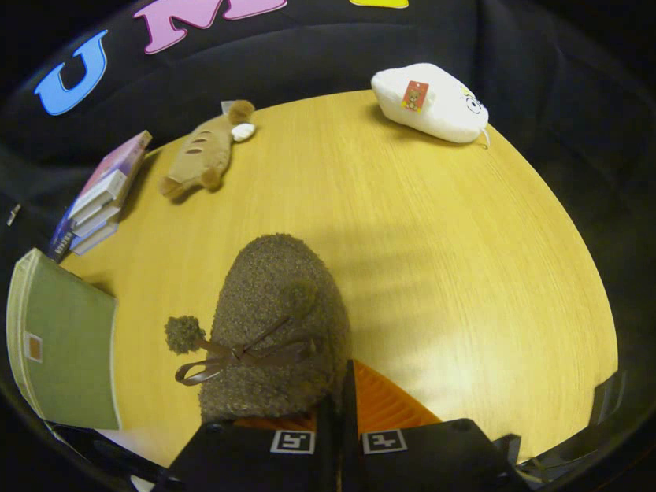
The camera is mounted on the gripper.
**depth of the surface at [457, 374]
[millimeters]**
185

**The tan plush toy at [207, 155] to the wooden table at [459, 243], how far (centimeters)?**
39.1

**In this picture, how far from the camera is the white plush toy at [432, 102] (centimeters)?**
27.9

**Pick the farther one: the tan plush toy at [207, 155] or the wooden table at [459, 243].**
tan plush toy

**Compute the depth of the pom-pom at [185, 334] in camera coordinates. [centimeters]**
26.0

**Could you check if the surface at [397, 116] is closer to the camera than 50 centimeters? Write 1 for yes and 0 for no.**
1

